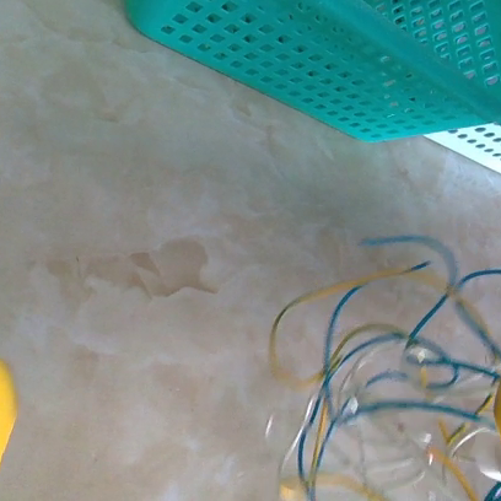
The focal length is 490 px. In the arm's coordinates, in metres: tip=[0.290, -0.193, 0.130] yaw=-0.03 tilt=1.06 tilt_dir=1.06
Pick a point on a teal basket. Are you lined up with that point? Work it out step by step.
Teal basket: pixel (372, 21)
Where the gripper would land if lowered vertically: (53, 405)
Gap right in the picture ≈ 0.065 m
Gap up in the picture ≈ 0.142 m
Picture right, in the arm's axes = (cos(yaw), sin(yaw)) = (cos(-0.03), sin(-0.03)) = (1.000, -0.030)
Picture up, in the arm's axes = (-sin(yaw), cos(yaw)) = (0.030, 1.000)
Move = gap right × picture right + gap up × picture up = 0.065 × (1.000, -0.030) + 0.142 × (0.030, 1.000) = (0.069, 0.140) m
Goal = tip + move = (0.290, -0.193) + (0.069, 0.140) = (0.359, -0.053) m
Distance to move = √(0.069² + 0.140²) = 0.156 m
Lined up (within 0.02 m)? 0.156 ≥ 0.02, so no
